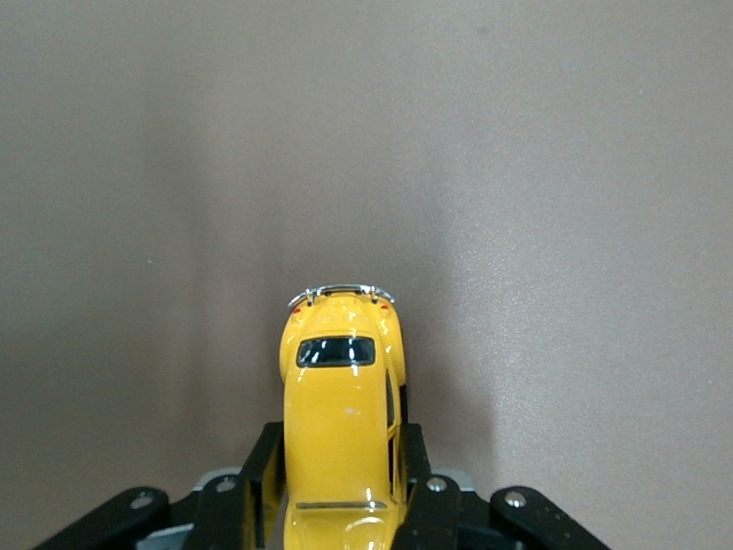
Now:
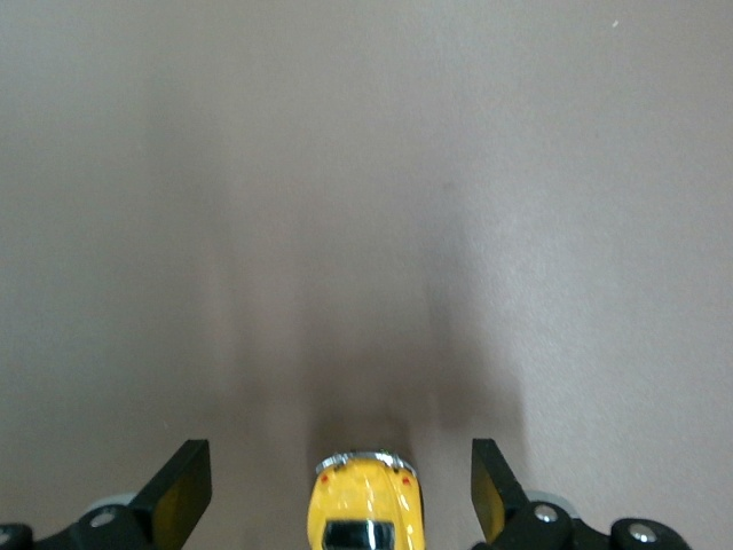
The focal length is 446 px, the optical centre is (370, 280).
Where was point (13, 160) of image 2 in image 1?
out of view
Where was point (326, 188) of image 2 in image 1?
[351, 22]
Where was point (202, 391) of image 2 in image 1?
[193, 227]
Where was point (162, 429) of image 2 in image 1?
[144, 266]
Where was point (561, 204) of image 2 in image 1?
[598, 59]
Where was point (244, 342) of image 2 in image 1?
[246, 177]
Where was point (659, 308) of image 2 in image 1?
[688, 172]
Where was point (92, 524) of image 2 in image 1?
on the gripper
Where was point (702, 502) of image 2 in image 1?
[711, 367]
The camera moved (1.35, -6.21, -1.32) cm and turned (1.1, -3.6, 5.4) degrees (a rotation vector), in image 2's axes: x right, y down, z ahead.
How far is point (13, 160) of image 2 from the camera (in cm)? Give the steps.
In image 1: out of view, so can't triangulate
Depth ≈ 22.6 cm
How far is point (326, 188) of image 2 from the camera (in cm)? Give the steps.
In image 1: (351, 22)
Lens distortion: small
With the camera's turn undone = (351, 22) rotated by (-1.1, 3.6, -5.4) degrees = (356, 35)
Shift in y = 35 - 188 = -153 px
Pixels from centre = 35 - 280 = -245 px
Depth = (focal length × move down - pixels from centre × move ahead) / shift = (446 × (-6.21) - (-245) × (-1.32)) / (-153) = (-2769.66 - 323.4) / (-153) = -3093.06 / (-153) = 20.2 cm
